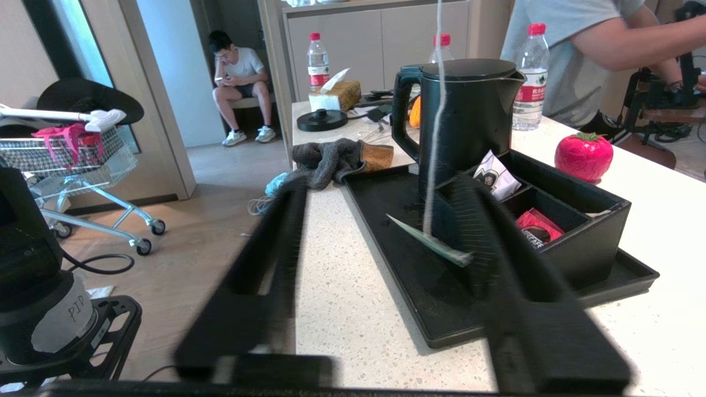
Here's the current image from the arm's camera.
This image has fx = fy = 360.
Distance from the spot at 187,288 to the spot at 606,20?
1) 0.9 m
2) 1.9 m
Answer:
2
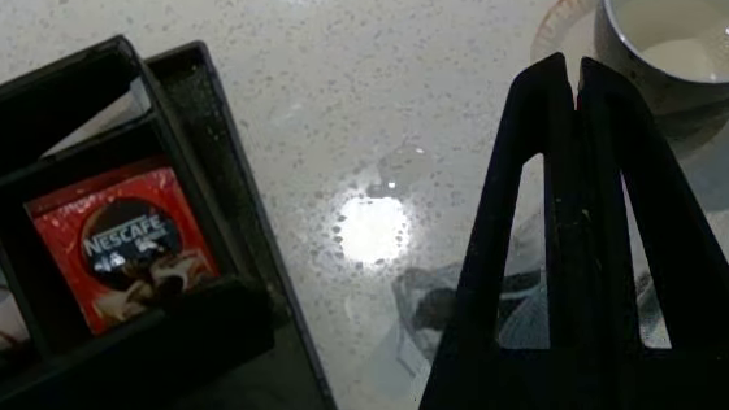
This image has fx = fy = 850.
Distance from the spot at 304,18 to the cup at 699,17?
1) 0.3 m
2) 0.2 m
3) 0.5 m
4) 0.1 m
Answer:
2
